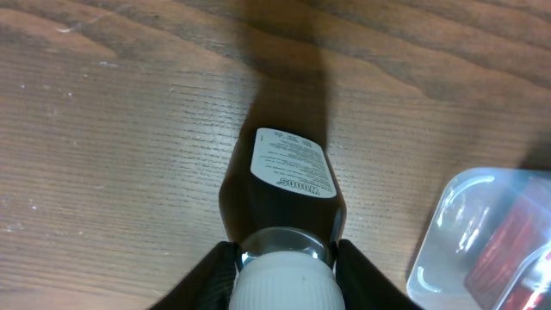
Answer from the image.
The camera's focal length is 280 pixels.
Give a pixel on the dark bottle, and its distance along the optical axis in centimeters. Return JSON.
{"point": [288, 194], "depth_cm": 9.8}
The spot at pixel (351, 249) — depth in centimeters? Return JSON.
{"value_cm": 8.3}
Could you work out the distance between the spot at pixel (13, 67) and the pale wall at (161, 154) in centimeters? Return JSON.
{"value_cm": null}
What's the z-distance of the spot at pixel (306, 172) from the camera in centimeters? Return JSON.
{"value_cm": 11.3}
